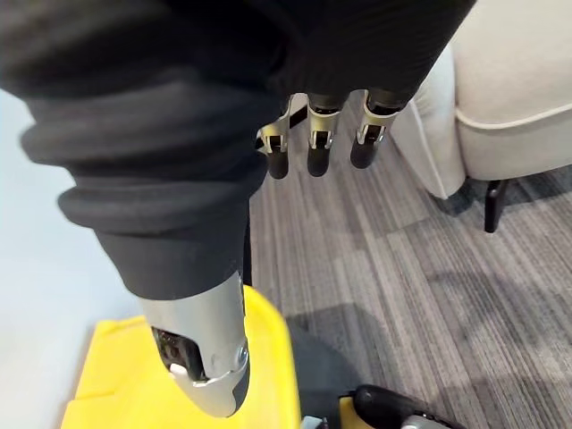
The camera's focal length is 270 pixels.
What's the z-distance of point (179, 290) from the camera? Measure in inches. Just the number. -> 2.4
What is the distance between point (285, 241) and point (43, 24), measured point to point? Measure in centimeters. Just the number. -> 82.7
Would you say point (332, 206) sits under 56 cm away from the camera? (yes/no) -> no
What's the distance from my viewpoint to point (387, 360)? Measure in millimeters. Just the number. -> 548
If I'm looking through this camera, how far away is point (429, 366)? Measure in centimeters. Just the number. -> 51.0
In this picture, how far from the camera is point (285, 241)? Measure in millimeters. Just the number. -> 854
